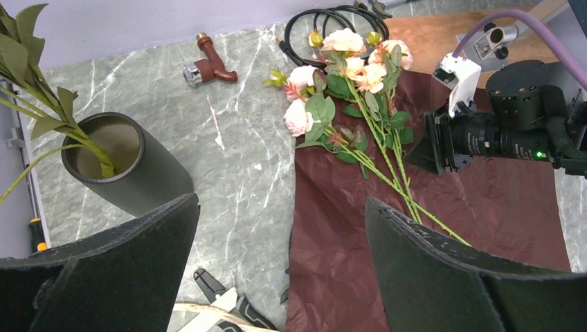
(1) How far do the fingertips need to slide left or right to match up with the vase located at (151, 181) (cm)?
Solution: Roughly 14.2 cm to the left.
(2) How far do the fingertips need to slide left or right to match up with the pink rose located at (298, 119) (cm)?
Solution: Roughly 1.3 cm to the right.
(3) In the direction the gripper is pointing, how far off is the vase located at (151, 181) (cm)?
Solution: It's 10.4 cm.
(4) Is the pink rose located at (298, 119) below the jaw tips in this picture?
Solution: No.
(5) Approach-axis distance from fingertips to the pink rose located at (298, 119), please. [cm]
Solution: Looks like 29.2 cm.
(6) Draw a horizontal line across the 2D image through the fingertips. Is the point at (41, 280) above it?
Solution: No.
